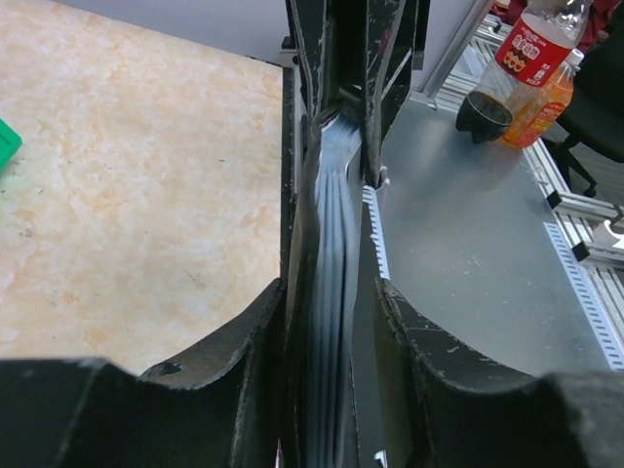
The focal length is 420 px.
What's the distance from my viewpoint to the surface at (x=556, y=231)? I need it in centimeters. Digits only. 74.3
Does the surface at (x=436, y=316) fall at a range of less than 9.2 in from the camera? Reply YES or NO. NO
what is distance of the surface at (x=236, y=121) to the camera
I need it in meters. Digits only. 0.653
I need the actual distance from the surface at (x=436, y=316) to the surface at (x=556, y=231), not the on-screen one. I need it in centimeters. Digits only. 36.6
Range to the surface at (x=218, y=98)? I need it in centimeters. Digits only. 67.4
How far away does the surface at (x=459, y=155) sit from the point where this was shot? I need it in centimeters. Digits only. 79.5
